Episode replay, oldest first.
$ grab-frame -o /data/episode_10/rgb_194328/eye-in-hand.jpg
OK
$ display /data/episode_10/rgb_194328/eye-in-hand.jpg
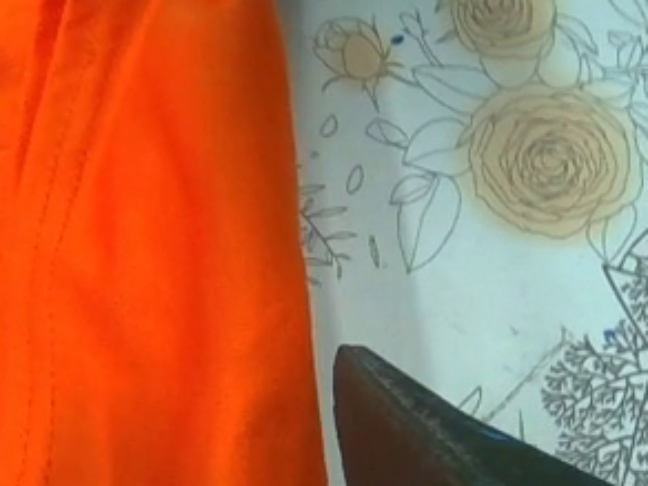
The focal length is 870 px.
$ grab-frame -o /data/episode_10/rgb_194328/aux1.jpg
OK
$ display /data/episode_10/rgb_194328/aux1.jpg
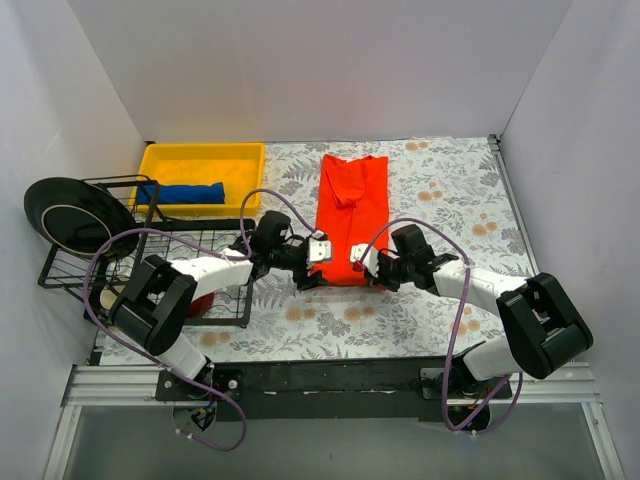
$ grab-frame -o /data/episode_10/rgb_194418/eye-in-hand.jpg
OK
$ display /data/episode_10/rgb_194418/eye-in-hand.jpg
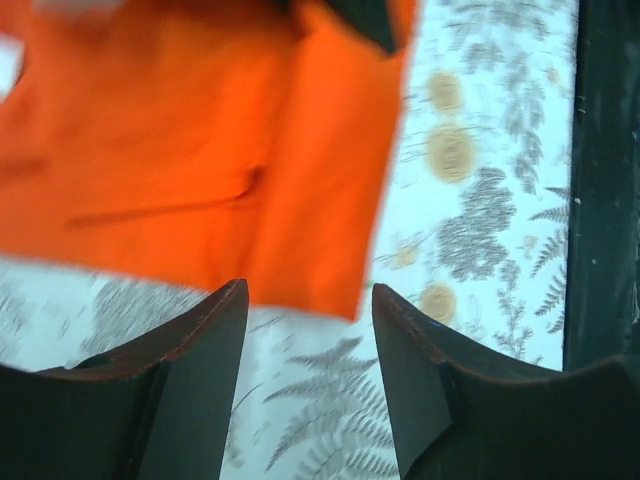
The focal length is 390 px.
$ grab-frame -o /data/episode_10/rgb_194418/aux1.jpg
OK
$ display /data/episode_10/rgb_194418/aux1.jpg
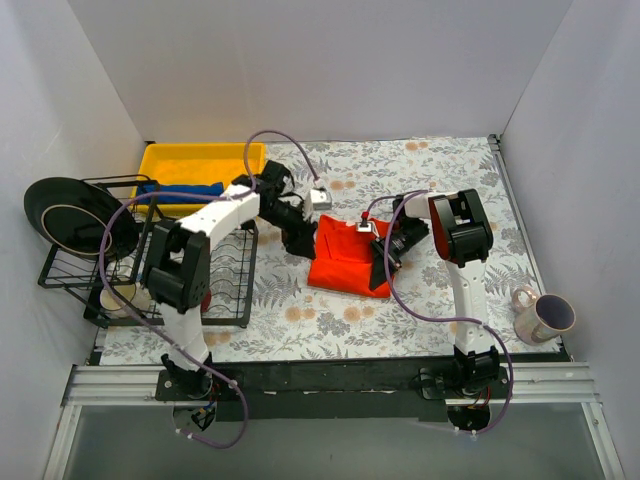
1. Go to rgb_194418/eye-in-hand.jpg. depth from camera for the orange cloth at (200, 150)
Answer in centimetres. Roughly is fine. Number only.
22
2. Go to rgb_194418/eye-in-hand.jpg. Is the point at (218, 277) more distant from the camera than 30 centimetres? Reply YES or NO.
NO.
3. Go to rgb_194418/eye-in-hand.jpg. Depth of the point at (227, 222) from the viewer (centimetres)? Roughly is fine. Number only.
23
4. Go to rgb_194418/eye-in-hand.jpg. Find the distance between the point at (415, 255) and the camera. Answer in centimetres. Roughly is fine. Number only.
27
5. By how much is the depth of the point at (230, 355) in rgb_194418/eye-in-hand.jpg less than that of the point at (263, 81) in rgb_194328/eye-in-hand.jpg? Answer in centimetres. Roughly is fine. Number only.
6
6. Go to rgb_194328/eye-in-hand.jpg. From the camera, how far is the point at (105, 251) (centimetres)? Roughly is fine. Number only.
19
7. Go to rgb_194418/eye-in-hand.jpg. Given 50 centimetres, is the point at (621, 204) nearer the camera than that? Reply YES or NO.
YES.
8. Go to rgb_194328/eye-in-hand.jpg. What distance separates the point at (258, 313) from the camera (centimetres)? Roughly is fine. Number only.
18
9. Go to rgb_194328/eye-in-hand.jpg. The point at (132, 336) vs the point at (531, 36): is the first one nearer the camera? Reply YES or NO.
YES.
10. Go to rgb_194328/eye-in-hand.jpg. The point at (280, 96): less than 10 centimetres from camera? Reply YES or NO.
NO.
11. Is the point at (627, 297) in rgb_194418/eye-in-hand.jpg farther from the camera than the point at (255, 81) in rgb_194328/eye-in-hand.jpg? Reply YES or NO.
YES.
